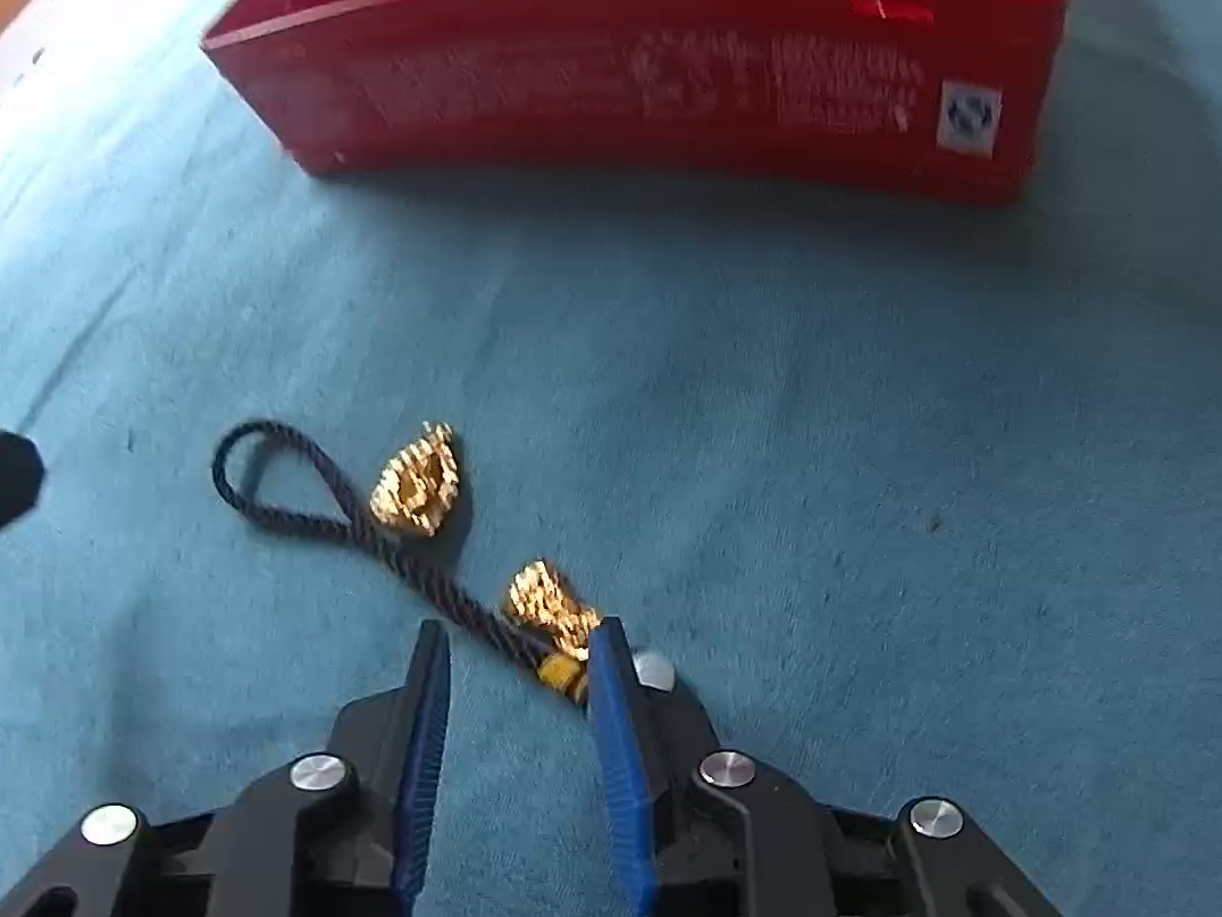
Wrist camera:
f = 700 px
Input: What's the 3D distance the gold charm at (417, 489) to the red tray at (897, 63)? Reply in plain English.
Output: Somewhere around 0.153 m.
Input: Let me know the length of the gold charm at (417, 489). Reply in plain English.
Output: 0.029 m or so.
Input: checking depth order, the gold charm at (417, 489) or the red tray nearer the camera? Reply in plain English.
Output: That would be the red tray.
